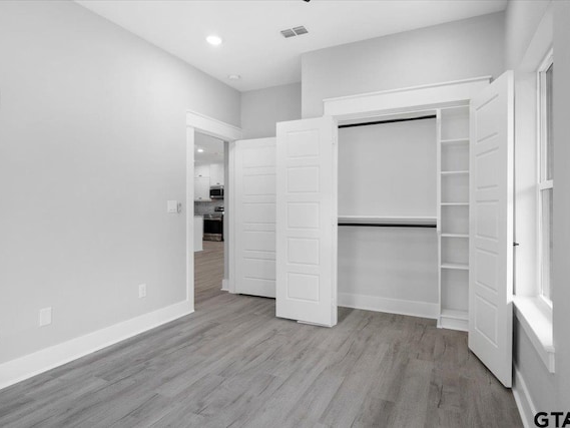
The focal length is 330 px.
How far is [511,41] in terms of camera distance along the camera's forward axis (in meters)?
2.55

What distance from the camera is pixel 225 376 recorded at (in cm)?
248

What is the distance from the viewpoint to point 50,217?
2705 mm

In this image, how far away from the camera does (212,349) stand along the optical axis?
297 cm

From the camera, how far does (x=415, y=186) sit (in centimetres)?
380

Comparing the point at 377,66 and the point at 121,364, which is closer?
the point at 121,364

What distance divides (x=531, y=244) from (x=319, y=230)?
1.84 m

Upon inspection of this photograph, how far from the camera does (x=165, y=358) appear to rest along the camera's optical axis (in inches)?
110

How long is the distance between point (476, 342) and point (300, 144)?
246 centimetres

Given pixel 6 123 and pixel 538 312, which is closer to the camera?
pixel 538 312

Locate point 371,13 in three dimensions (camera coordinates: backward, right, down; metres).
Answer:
(-3.02, 0.79, -1.82)

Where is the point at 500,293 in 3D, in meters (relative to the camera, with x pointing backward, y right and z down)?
(-2.30, 1.52, 0.56)

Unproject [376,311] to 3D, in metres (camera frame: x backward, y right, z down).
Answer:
(-3.94, 1.09, 1.16)

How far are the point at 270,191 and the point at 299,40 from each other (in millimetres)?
1926

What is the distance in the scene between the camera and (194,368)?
2.61 m

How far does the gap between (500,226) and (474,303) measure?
31.0 inches

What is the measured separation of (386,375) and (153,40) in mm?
3815

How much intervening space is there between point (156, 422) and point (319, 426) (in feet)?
3.05

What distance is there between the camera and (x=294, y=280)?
12.0 ft

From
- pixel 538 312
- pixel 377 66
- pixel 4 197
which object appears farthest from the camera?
pixel 377 66

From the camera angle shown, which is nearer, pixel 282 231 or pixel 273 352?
pixel 273 352

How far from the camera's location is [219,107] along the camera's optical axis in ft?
15.2

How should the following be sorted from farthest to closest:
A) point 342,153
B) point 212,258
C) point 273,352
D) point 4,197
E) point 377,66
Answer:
point 212,258 → point 342,153 → point 377,66 → point 273,352 → point 4,197
